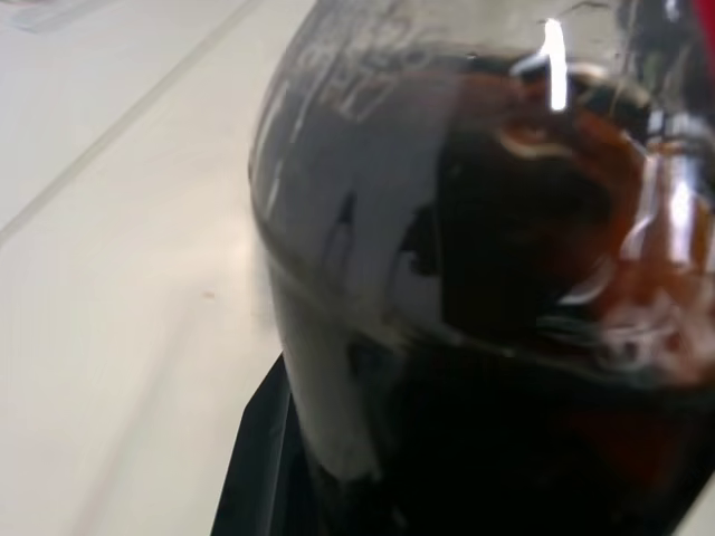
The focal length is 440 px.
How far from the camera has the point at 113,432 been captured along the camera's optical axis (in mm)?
183

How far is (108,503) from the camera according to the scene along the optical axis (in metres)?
0.167

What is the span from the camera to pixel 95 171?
0.294 meters

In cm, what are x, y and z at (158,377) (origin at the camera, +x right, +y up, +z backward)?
(-9.0, -4.9, -19.8)

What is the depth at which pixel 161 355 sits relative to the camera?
0.204 metres

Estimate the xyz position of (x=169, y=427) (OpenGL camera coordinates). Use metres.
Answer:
(-0.079, -0.067, -0.184)

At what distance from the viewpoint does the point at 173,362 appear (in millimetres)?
202

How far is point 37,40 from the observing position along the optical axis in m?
0.436

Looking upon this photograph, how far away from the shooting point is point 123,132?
32.2cm

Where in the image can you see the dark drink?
[503,335]

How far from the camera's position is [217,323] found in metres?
0.213
